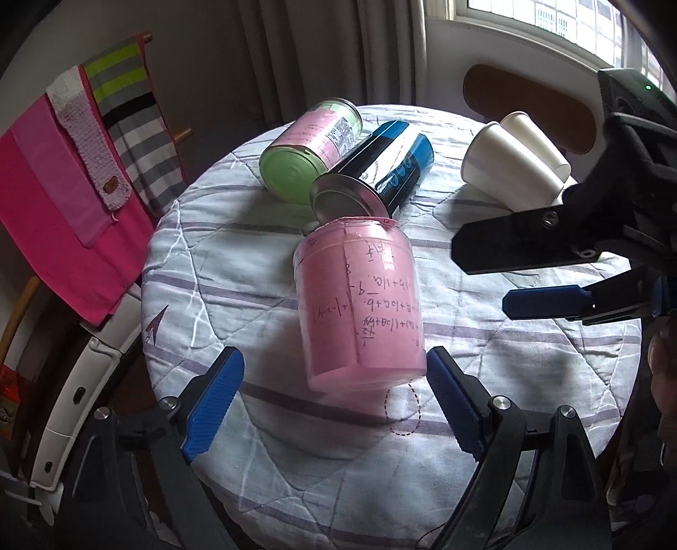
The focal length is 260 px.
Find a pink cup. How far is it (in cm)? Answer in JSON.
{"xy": [353, 268], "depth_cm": 10.5}
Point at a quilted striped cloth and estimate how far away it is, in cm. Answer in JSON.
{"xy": [151, 159], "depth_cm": 66.0}
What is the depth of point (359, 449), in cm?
11.2
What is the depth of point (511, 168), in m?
0.166
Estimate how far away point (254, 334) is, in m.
0.158
